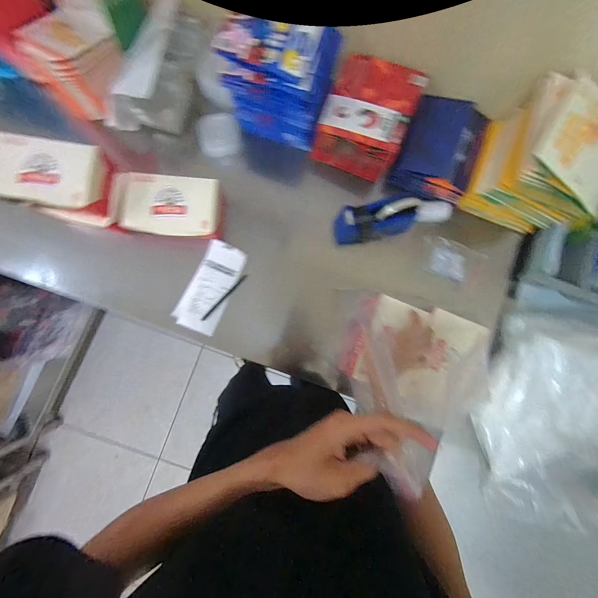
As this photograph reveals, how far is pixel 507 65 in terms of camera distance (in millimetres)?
485

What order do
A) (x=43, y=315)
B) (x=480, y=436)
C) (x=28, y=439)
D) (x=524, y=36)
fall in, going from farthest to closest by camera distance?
1. (x=28, y=439)
2. (x=43, y=315)
3. (x=480, y=436)
4. (x=524, y=36)

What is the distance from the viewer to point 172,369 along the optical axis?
134.1 cm

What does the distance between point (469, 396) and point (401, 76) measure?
69.0 centimetres

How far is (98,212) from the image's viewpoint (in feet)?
1.647

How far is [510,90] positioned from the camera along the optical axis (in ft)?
1.641

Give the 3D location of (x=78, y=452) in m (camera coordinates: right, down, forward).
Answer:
(-1.066, 0.742, 1.285)

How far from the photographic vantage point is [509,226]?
0.613 m

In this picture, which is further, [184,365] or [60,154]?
[184,365]

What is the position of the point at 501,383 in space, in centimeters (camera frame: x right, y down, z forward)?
(44.8, 18.6, 58.7)

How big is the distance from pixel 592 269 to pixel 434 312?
0.390m

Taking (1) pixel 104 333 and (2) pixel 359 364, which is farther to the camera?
(1) pixel 104 333

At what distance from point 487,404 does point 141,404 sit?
4.649ft

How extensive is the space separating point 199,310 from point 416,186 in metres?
0.556

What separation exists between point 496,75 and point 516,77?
0.106 feet

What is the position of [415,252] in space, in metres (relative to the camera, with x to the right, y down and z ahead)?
(0.270, -0.108, 0.614)

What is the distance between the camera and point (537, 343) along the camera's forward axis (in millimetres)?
582

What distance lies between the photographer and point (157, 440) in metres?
1.331

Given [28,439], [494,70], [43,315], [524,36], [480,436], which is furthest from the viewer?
[28,439]

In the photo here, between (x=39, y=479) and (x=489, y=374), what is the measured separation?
6.258 ft

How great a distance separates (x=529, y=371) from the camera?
0.586 meters

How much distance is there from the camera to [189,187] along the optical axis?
52.0 centimetres
